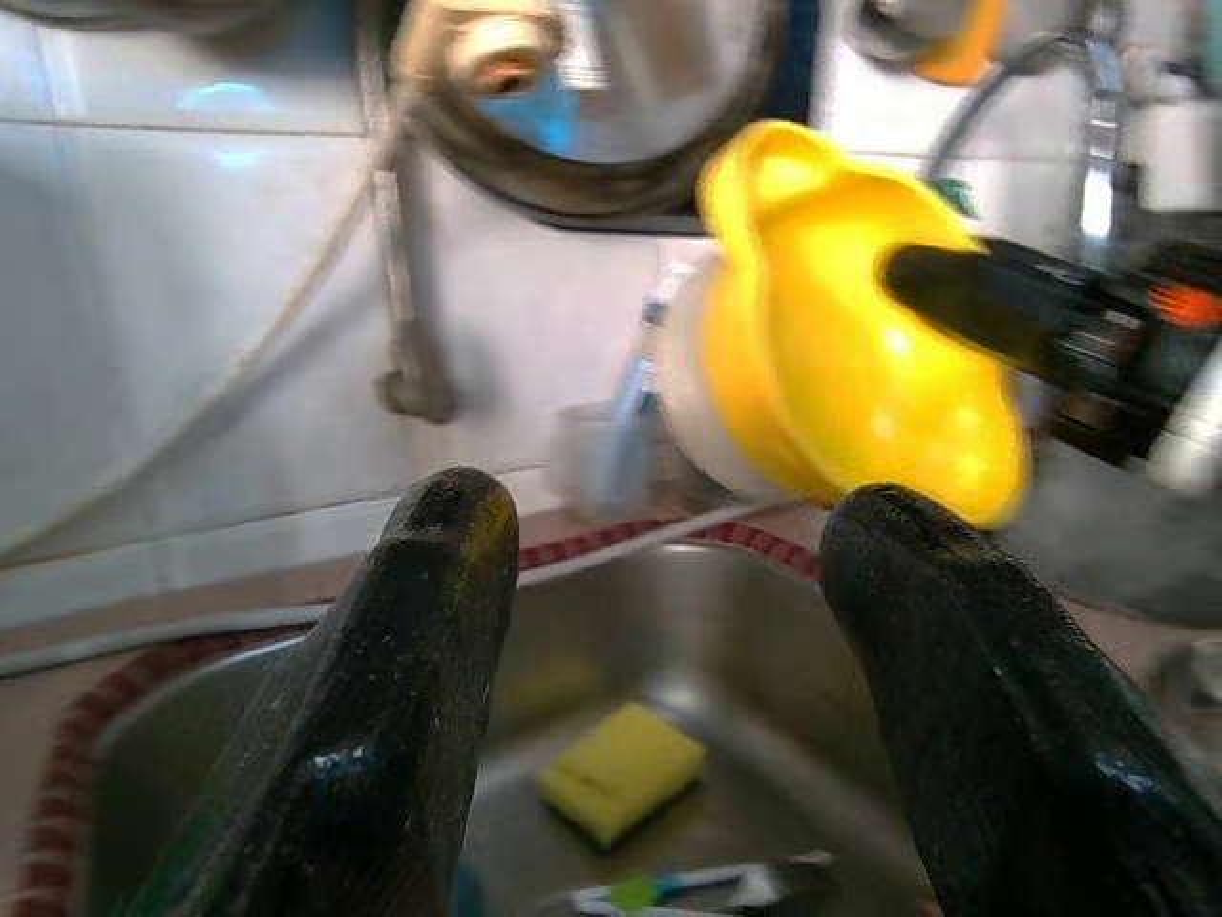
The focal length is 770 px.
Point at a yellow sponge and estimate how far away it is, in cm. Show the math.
Location: (623, 770)
Edge pixels: (565, 820), (678, 729)
Size in the image = √((678 - 565)² + (820 - 729)²) = 145 px
Physical size ≈ 9.7 cm
Distance from the camera = focal length · physical size / size in the image = 770 · 9.7 / 145 = 51.5 cm
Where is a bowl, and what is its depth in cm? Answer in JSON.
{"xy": [841, 325], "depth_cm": 25.8}
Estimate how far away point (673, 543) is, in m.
0.547
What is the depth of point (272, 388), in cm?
47.6
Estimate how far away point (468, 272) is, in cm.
52.8
